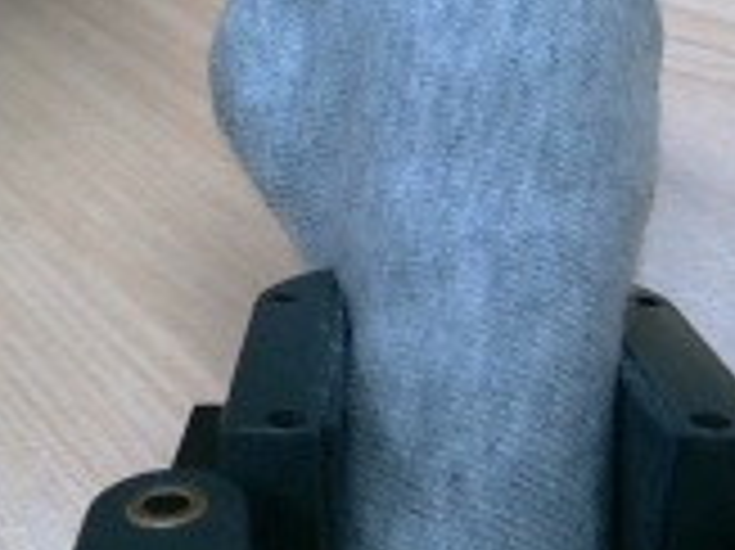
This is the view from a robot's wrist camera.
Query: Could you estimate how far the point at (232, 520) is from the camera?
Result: Around 6.7 centimetres.
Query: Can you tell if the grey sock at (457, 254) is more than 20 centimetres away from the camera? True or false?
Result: False.
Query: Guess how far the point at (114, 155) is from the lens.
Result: Around 16.9 centimetres.
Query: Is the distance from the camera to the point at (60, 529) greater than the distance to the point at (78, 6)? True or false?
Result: False.
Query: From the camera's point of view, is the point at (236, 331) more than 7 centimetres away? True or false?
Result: True.
